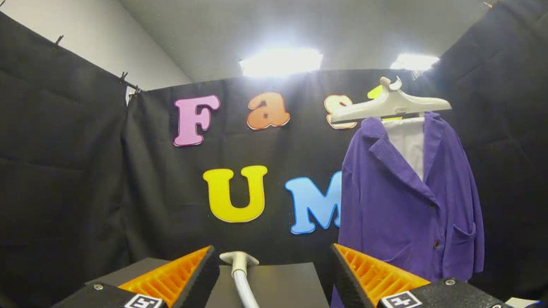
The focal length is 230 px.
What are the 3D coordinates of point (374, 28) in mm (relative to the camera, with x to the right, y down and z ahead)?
(1159, -1640, 2099)

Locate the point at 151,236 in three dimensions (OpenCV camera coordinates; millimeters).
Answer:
(-589, 458, 939)

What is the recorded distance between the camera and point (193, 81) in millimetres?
2829

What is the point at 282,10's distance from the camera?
183.5 cm

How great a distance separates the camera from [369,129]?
53.6 cm

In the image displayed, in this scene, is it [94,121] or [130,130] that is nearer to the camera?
[94,121]

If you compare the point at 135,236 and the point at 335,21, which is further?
the point at 335,21

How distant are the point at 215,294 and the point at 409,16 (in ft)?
9.96

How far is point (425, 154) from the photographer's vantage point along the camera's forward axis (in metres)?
0.49

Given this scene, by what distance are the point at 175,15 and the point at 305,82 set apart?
153.5cm

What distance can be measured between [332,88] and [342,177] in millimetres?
860

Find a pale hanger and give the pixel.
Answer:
(389, 106)

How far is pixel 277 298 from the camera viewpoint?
39.0 cm

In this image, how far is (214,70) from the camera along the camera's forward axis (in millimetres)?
2689

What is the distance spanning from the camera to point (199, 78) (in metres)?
2.79

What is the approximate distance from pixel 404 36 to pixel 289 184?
103.81 inches

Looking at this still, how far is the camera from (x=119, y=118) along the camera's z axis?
107.0 cm

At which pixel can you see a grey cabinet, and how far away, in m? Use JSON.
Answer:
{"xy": [280, 300], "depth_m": 0.380}

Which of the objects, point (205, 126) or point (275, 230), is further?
point (205, 126)
